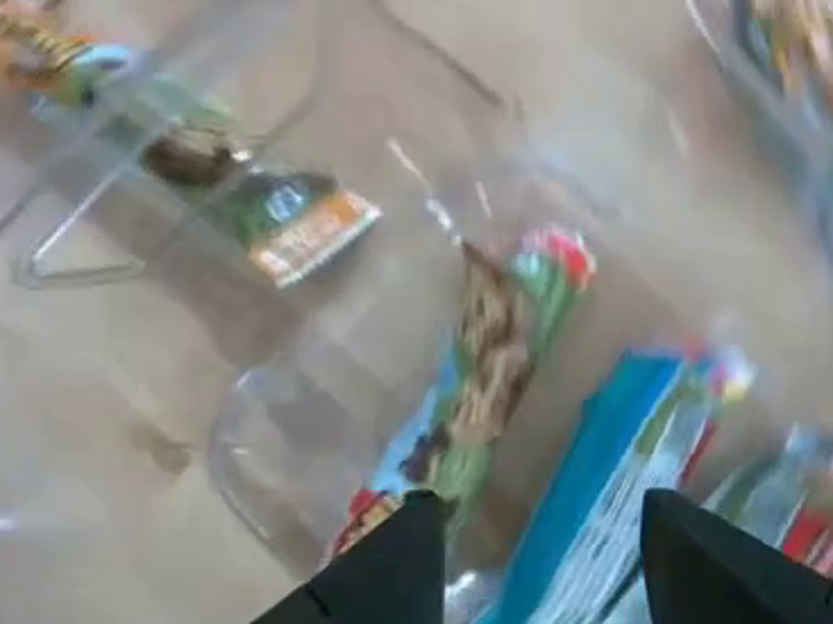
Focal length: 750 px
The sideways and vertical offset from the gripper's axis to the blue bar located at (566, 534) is 0.9 cm to the right and 4.2 cm down.
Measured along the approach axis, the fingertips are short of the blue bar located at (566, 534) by 7.0 cm.
